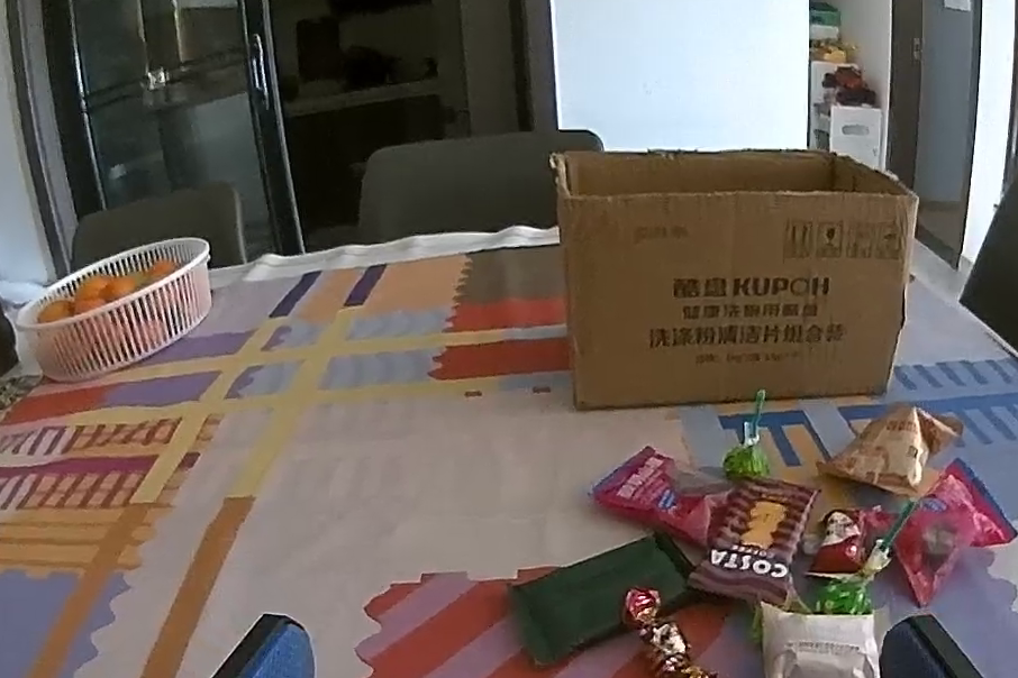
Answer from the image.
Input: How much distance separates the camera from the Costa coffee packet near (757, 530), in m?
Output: 0.336 m
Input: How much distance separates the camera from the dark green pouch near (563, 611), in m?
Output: 0.312 m
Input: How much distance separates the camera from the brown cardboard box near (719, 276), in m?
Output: 0.420 m
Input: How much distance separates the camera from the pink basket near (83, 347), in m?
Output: 0.565 m
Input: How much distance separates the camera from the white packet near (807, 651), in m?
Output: 0.261 m
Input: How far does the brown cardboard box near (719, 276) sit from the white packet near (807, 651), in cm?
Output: 24.4 cm
